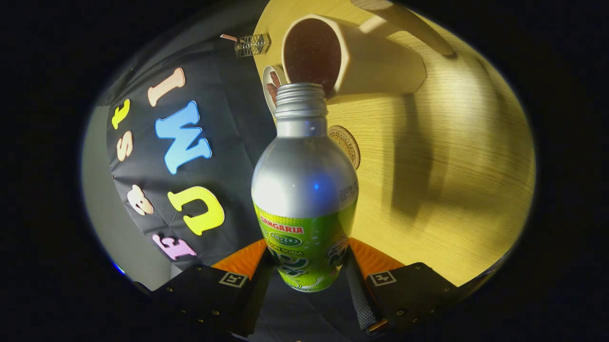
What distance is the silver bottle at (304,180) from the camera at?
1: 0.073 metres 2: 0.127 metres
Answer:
1
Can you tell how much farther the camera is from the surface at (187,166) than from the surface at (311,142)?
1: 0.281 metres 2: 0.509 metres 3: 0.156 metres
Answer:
2
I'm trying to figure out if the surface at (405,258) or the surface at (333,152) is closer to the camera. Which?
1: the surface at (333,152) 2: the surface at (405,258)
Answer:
1
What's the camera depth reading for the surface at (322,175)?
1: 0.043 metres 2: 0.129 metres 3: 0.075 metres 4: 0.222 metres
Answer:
3
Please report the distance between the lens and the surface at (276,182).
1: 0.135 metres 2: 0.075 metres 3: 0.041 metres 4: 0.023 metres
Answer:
2
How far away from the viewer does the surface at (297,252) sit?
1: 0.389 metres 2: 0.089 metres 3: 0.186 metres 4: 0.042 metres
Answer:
2
